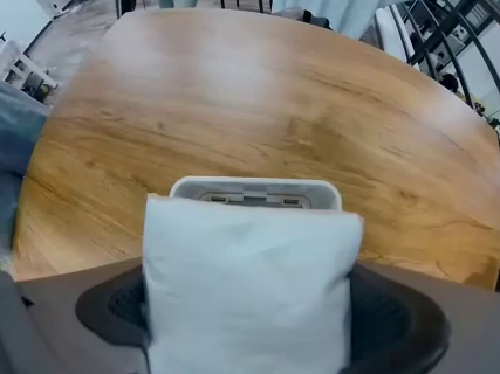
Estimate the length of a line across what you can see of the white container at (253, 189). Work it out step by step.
Actual span ≈ 13.3 cm
Edge pixels: (172, 188), (340, 196)
Span in pixels = sqrt((340 - 172)^2 + (196 - 188)^2) = 168 px
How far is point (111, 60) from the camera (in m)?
0.25
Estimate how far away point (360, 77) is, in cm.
23.4
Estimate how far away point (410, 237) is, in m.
0.18
